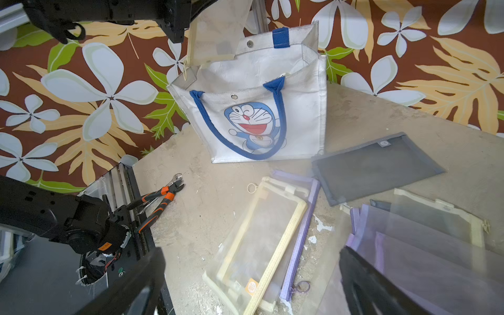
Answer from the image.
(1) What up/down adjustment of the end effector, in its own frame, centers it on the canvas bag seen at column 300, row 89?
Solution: up: 4.7cm
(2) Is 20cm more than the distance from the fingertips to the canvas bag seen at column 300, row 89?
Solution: no
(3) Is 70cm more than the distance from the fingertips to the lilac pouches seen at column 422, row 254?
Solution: yes
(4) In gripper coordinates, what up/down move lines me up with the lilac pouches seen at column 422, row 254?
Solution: down: 14.1cm
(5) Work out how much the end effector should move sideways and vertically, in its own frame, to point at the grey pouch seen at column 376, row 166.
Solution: right: 27.5cm, down: 10.5cm
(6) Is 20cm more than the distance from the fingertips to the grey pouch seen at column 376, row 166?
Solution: no
